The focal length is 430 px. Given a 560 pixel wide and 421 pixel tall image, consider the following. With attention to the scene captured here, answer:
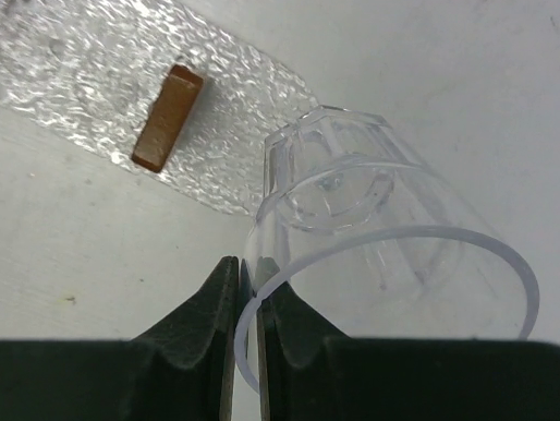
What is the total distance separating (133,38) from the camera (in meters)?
0.288

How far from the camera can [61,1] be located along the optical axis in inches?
10.89

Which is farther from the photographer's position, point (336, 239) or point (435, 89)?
point (435, 89)

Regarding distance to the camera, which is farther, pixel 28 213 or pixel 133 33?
pixel 28 213

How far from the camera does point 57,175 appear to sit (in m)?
0.311

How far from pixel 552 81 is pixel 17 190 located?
409 mm

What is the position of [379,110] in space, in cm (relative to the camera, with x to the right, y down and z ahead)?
(7.3, -7.4, 32.2)

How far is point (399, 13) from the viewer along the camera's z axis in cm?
30.4

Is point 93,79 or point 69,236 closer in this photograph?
point 93,79

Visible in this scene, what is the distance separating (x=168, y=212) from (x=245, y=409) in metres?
0.199

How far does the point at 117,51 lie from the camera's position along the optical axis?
0.947 ft

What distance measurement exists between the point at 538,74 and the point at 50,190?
37.5cm

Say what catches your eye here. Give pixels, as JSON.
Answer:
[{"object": "clear plastic cup", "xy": [377, 215]}]

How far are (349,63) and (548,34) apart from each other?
0.478 feet

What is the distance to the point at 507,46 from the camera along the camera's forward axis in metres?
0.317

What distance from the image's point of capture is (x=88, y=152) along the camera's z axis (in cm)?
30.9

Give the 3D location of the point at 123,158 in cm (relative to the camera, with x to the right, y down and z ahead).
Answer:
(-11.6, -3.8, 31.2)

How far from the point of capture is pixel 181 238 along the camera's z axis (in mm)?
336
